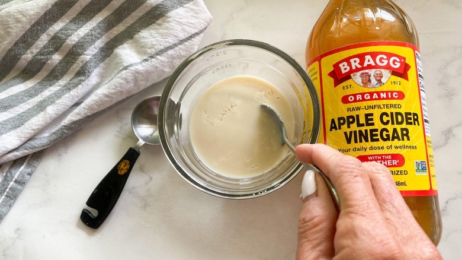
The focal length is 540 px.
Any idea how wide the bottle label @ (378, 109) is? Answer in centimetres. 8.4 centimetres
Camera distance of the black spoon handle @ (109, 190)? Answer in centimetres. 44.7 centimetres
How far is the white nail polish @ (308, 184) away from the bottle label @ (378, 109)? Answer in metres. 0.079 metres
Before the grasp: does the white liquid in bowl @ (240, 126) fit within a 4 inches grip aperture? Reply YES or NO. YES
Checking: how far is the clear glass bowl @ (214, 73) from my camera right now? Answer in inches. 17.8 inches
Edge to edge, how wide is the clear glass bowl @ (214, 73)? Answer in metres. 0.126 metres
